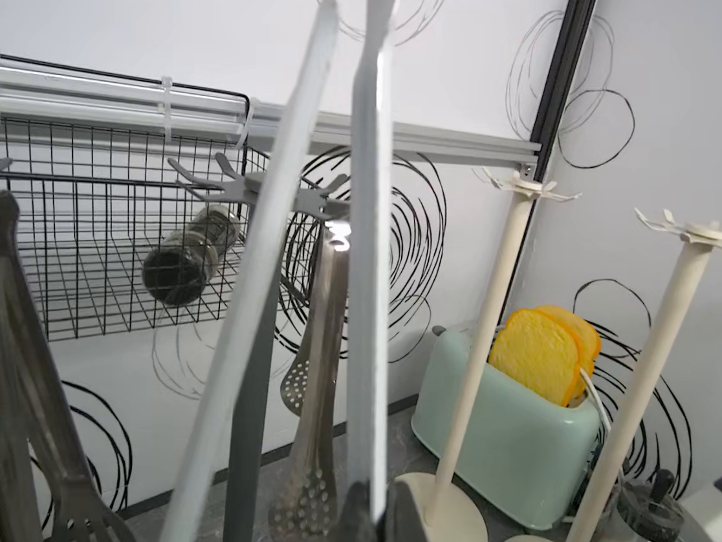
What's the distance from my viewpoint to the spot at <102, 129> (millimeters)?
Roughly 350 mm.
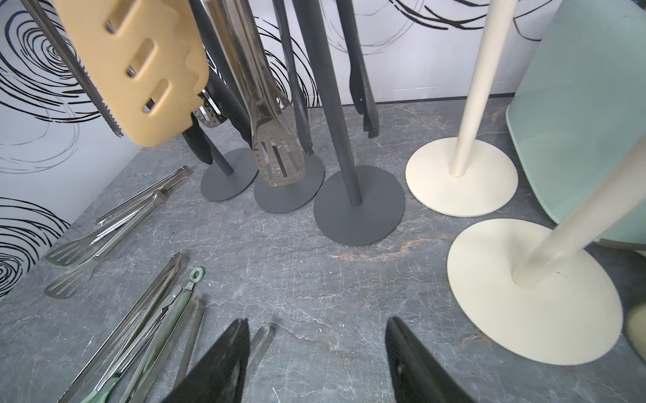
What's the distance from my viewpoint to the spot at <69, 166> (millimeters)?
Roughly 596 mm.
